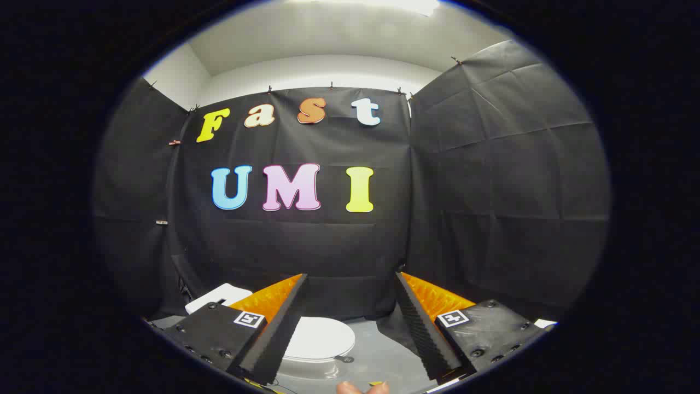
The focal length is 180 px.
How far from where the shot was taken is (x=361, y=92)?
112.5 centimetres

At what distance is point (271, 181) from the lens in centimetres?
102.9

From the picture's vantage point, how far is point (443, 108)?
76.8cm

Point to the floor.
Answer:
[377, 355]

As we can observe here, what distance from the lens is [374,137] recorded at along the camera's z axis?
44.55 inches

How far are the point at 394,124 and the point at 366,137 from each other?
24.8 cm

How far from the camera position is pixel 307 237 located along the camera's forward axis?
1.040 metres

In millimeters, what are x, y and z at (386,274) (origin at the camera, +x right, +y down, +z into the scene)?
(217, 588, 1104)

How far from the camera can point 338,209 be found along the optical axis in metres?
1.071

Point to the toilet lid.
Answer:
(320, 339)

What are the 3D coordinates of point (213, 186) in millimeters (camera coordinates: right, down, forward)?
(-1014, -110, 951)

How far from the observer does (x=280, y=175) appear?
3.408 ft

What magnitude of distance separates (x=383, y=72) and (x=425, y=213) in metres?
1.433

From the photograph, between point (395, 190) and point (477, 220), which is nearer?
point (477, 220)

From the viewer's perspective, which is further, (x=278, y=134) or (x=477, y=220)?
(x=278, y=134)

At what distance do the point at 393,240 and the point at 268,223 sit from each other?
2.681ft

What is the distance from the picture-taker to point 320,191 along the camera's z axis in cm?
106.3

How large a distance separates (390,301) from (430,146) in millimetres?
1284

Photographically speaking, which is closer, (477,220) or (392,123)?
(477,220)
